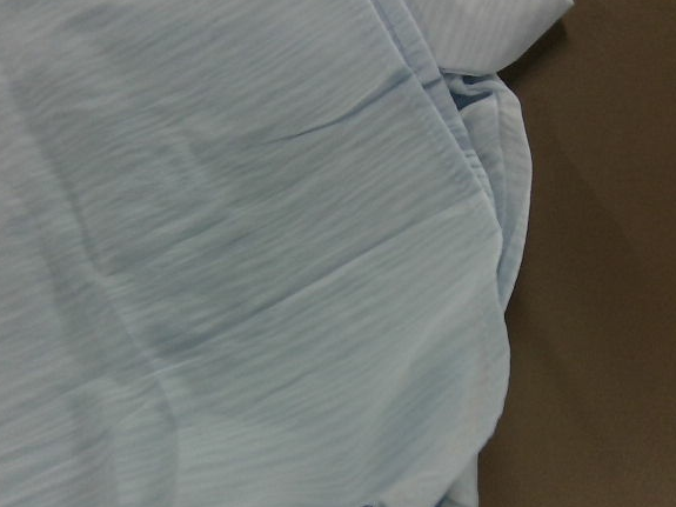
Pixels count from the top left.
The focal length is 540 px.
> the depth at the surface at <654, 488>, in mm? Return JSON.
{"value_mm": 214}
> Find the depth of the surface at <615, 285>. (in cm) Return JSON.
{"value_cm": 21.6}
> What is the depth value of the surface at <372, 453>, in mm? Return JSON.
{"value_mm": 207}
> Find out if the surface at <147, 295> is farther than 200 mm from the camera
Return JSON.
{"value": true}
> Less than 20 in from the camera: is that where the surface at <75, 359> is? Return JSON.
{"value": true}
